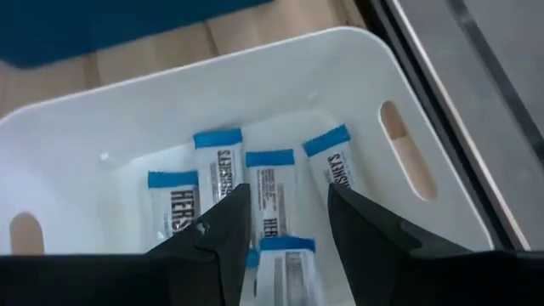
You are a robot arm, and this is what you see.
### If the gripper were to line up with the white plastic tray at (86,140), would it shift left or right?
left

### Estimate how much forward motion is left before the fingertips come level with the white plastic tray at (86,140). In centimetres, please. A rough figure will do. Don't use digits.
five centimetres

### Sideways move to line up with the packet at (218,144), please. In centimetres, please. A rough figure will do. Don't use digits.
left by five centimetres

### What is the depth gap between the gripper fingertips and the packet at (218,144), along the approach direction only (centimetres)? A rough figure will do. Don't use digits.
nine centimetres

